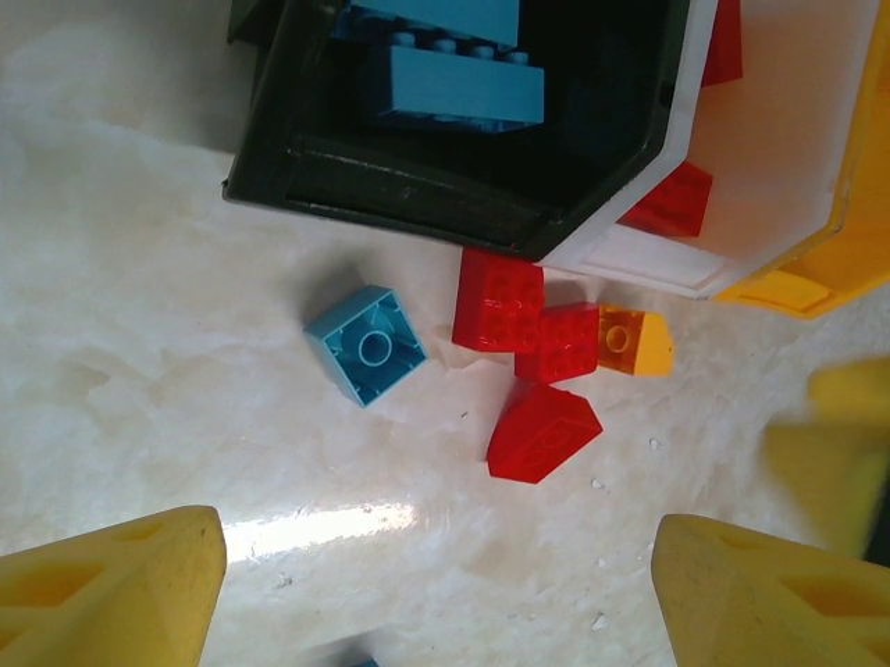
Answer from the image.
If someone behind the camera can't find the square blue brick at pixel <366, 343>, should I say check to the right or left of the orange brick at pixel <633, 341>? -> Left.
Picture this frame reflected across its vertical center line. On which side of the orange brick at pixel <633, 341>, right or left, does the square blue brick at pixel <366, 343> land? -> Right.
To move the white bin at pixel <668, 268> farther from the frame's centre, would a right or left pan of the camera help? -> Left.
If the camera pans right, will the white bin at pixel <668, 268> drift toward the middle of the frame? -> Yes.
